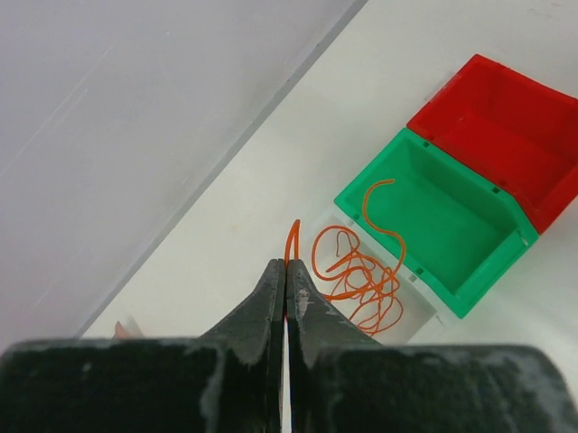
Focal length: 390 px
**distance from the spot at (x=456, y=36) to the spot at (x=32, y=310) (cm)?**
71.3cm.

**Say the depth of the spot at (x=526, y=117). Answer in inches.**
17.7in.

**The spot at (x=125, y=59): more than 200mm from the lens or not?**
Yes.

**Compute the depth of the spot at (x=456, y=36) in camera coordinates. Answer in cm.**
55.2cm.

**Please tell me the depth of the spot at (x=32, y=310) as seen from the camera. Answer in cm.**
54.2cm.

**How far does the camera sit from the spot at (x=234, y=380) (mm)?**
40mm.

